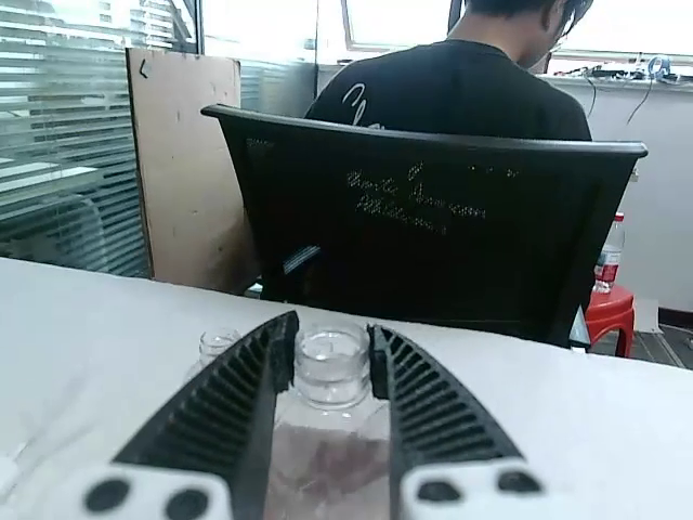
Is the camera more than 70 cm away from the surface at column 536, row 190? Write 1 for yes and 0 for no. 0
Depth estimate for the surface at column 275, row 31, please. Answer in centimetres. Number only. 162.6
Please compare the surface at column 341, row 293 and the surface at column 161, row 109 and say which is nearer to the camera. surface at column 341, row 293
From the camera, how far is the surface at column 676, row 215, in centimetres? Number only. 183.5
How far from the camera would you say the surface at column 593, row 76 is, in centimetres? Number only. 176.5
